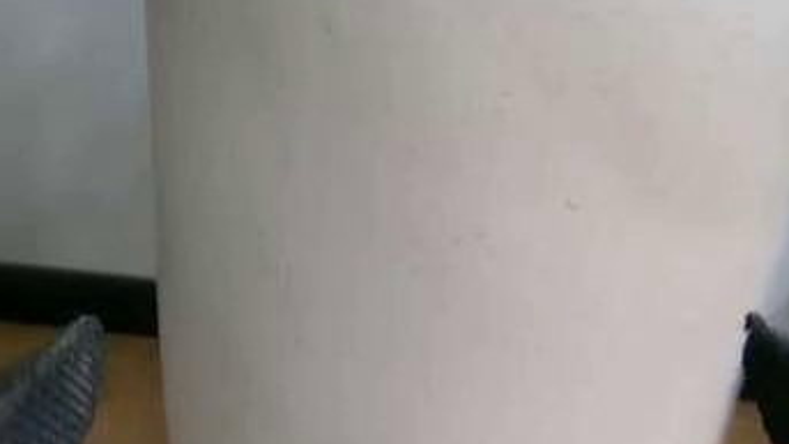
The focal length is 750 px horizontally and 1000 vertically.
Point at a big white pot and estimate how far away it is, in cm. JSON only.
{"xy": [500, 235], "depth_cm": 30.6}
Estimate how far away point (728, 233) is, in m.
0.330
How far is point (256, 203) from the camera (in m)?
0.349
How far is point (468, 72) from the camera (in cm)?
28.4
